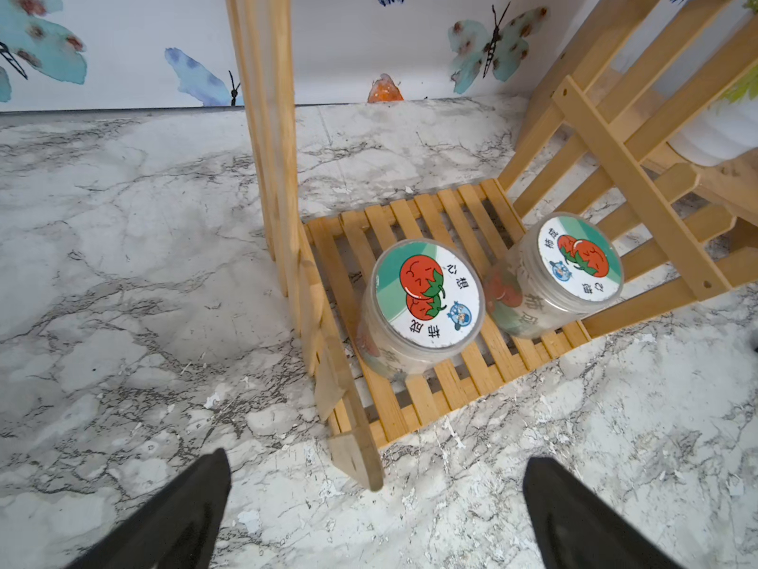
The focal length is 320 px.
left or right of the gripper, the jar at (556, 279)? Pretty sure it's right.
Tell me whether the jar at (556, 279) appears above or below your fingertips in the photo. The jar at (556, 279) appears above the fingertips in the photo.
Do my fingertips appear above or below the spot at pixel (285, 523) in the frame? In the frame, the fingertips are above the spot at pixel (285, 523).
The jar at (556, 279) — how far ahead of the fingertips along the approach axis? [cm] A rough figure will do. Around 16 centimeters forward.
